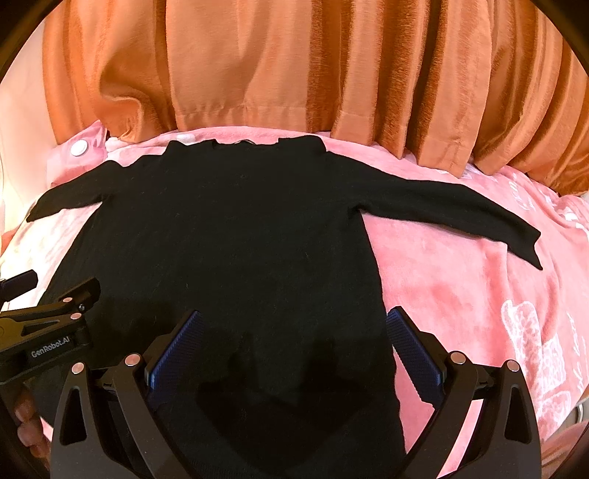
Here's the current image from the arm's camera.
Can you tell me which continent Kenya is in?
Kenya is in Africa.
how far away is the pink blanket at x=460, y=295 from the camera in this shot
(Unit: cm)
around 19.1 centimetres
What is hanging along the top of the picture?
Orange-brown curtains.
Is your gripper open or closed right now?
My gripper is open.
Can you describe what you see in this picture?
A black garment with its sleeves spread out lies on a pink and white patterned cloth, with orange-brown curtains behind it and black gripper parts in the foreground.
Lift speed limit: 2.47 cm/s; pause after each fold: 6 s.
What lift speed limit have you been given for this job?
The lift speed limit is 2.47 cm/s.
